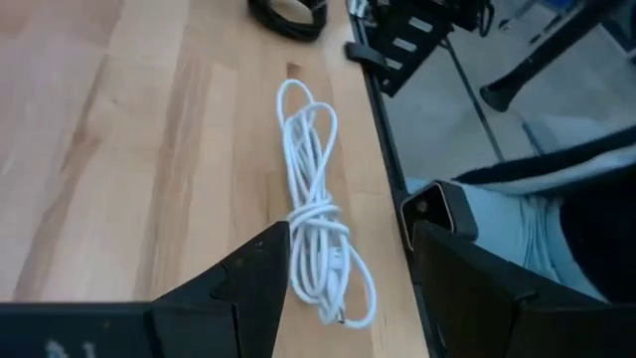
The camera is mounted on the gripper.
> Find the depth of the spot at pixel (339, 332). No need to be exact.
20 centimetres
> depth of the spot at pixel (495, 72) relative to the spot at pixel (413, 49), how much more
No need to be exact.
222 centimetres
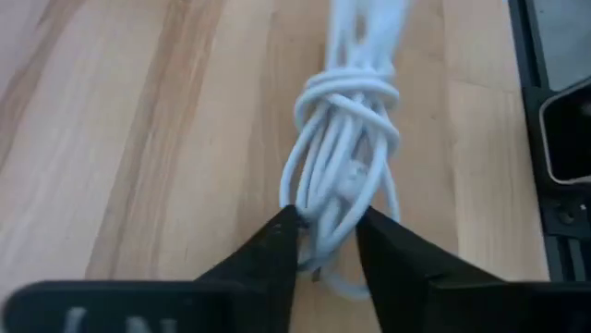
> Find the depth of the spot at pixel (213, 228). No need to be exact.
11 centimetres
